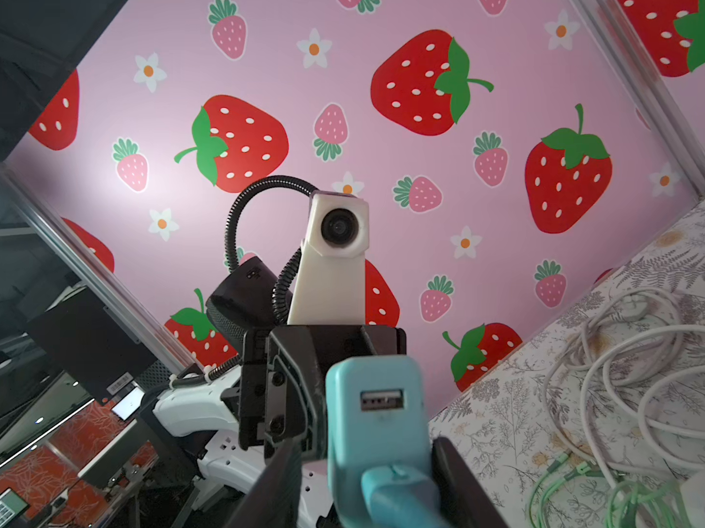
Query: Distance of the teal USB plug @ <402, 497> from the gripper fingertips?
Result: 20 mm
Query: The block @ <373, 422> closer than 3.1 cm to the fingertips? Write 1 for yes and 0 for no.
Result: 1
